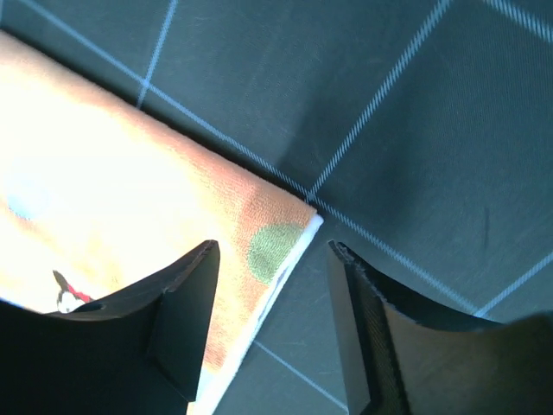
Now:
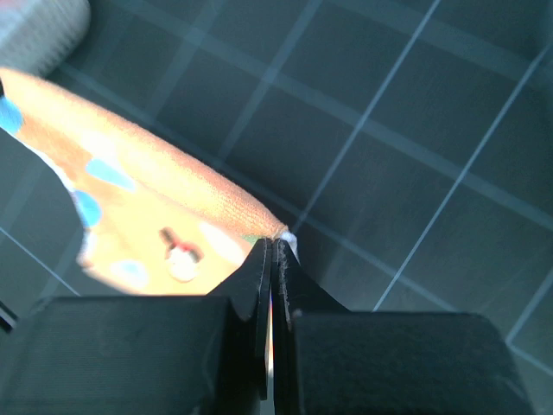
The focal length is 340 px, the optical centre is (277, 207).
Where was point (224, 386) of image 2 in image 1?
on the gripper
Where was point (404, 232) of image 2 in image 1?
[508, 253]
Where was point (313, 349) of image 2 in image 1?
on the gripper
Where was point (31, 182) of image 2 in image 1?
out of view
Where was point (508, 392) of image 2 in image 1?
on the gripper
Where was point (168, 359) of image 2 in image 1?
on the gripper
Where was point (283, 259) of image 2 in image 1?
on the gripper
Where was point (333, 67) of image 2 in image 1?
out of view
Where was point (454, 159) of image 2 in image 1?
out of view
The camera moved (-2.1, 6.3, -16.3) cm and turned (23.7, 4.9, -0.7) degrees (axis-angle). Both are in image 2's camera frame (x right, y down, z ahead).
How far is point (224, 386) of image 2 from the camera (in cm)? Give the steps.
Same point in image 1: it moves with the camera, so can't triangulate
Estimated depth ≈ 4.2 cm
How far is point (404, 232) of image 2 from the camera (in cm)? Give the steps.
Same point in image 1: (508, 253)
Lens distortion: small
Without the rotation = (508, 253) rotated by (-23.7, -4.9, 0.7) degrees = (498, 410)
Shift in y = 410 - 232 = 178 px
Pixels from centre = 410 - 207 = 203 px
Depth = (focal length · move down - pixels from centre · move ahead) / shift = (340 · 6.3 - 203 · (-16.3)) / 178 = (2142 - (-3308.9)) / 178 = 5450.9 / 178 = 30.6 cm
